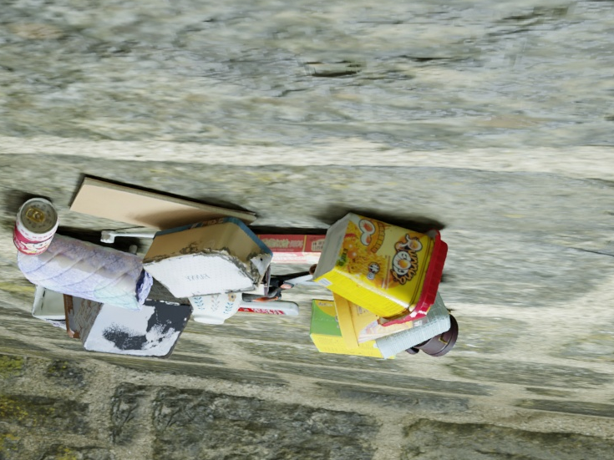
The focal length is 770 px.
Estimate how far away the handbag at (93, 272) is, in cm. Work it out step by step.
Edge pixels: (17, 254), (150, 289)
Real size ~ 21.0 cm
Size in the image = sqrt((150 - 17)**2 + (289 - 254)**2) = 138 px
Distance = focal length * real size / size in the image = 770 * 21.0 / 138 = 117.2 cm
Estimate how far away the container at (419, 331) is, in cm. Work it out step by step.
Edge pixels: (382, 356), (447, 309)
Real size ~ 11.8 cm
Size in the image = sqrt((447 - 382)**2 + (356 - 309)**2) = 80 px
Distance = focal length * real size / size in the image = 770 * 11.8 / 80 = 113.6 cm
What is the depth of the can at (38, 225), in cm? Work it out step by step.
Edge pixels: (35, 197), (35, 255)
Real size ~ 7.9 cm
Size in the image = 255 - 197 = 58 px
Distance = focal length * real size / size in the image = 770 * 7.9 / 58 = 104.9 cm
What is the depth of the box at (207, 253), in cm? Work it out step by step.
Edge pixels: (142, 265), (272, 253)
Real size ~ 16.7 cm
Size in the image = sqrt((272 - 142)**2 + (265 - 253)**2) = 131 px
Distance = focal length * real size / size in the image = 770 * 16.7 / 131 = 98.2 cm
